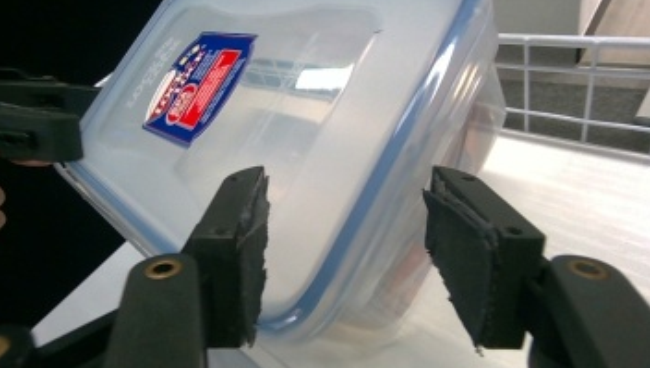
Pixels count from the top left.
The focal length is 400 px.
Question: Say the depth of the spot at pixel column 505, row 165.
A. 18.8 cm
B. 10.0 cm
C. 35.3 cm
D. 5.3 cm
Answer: A

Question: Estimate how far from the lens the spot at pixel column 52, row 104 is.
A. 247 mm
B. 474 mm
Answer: A

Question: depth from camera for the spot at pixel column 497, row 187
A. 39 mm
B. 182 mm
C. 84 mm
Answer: B

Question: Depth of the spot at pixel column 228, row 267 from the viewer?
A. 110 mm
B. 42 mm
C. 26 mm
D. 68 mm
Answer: D

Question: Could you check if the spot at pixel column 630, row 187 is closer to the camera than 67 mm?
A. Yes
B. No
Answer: B

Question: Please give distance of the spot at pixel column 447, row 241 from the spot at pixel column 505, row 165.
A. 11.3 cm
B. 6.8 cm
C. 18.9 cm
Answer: A

